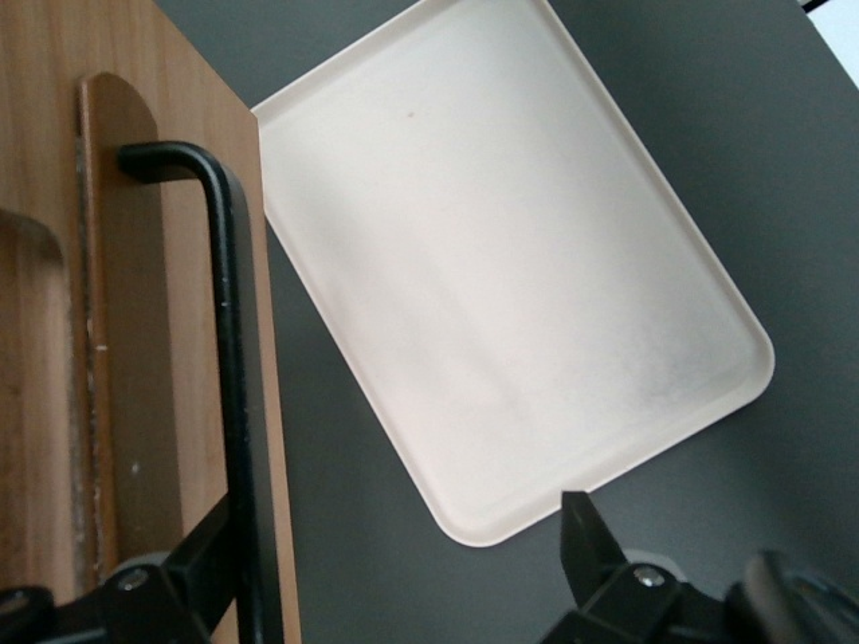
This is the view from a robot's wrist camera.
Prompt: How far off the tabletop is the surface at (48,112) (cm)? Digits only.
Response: 27.9

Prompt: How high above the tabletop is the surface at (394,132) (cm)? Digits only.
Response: 0.0

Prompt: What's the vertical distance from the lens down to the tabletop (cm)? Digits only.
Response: 39.6

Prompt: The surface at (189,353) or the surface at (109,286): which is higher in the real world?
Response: surface at (109,286)

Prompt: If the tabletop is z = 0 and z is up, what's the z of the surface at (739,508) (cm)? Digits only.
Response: 0.0

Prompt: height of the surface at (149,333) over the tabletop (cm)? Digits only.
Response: 25.5

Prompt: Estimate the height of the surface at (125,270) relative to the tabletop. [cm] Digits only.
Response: 26.2

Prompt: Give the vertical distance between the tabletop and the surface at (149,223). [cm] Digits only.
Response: 24.9

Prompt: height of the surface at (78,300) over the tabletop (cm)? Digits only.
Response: 27.5

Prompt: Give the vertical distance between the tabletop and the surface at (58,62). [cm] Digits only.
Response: 27.4

